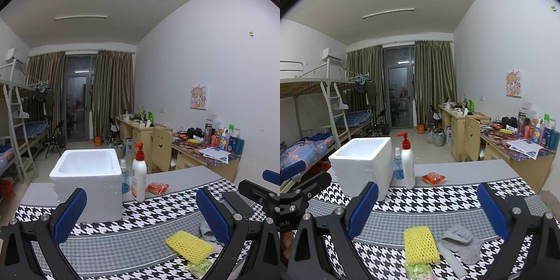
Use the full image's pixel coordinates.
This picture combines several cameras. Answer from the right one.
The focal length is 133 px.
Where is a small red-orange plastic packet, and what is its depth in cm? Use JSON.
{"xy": [433, 178], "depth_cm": 47.5}
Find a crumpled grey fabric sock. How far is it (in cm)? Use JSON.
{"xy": [461, 243], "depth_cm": 24.1}
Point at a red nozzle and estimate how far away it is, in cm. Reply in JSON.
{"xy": [406, 144], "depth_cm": 41.3}
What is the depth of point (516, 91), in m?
1.147
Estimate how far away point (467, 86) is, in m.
2.721
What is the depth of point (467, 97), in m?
2.784
